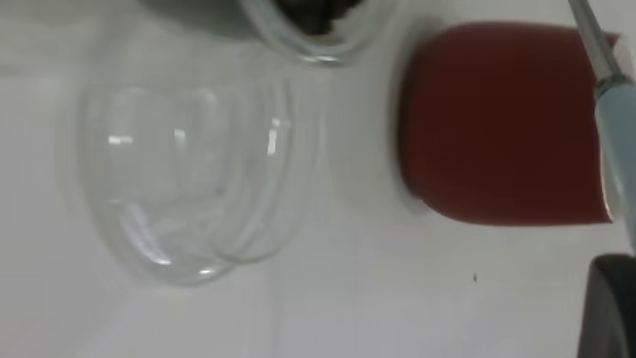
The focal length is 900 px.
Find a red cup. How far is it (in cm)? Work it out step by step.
Location: (497, 133)
Edges: (499, 24), (505, 224)
Apparent span = sqrt((505 - 499)^2 + (224 - 24)^2) = 200 px
Actual span: about 8.7 cm
Depth = focal length * actual span / apparent span = 900 * 8.7 / 200 = 39.1 cm
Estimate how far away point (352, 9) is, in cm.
19.6
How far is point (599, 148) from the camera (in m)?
0.36
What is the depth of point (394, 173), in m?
0.40
